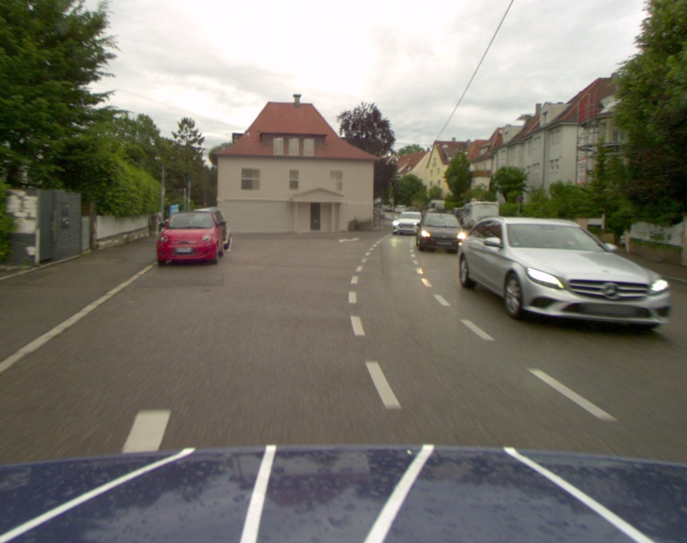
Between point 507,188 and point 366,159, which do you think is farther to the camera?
point 507,188

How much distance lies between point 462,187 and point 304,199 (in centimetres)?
4617

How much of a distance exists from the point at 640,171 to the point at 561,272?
15.9m

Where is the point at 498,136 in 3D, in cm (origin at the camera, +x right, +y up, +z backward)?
(2494, 2243, -7922)

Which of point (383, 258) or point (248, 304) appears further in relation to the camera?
point (383, 258)

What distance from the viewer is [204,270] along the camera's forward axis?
40.0 feet

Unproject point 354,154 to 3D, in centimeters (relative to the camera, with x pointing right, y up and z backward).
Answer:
(80, 1100, -4323)

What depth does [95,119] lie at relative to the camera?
41.9 ft

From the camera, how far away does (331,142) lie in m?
43.7

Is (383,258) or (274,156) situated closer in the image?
(383,258)

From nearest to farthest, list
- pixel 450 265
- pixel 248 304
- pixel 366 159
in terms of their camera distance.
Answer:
pixel 248 304 → pixel 450 265 → pixel 366 159

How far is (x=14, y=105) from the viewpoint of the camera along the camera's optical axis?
10191 millimetres

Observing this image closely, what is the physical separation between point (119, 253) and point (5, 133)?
5.28 metres

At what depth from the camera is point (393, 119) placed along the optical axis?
166 ft

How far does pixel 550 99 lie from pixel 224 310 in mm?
52219

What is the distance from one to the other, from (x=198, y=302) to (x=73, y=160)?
8446mm

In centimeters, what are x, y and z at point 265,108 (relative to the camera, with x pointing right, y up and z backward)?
(-781, 1615, -4412)

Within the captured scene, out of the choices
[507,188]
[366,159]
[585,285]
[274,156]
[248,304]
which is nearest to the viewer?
[585,285]

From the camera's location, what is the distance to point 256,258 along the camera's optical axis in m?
15.2

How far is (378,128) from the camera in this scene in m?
49.5

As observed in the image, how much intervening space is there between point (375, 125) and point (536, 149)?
60.6 feet

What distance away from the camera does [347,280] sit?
34.0ft

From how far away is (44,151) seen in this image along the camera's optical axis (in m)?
11.5
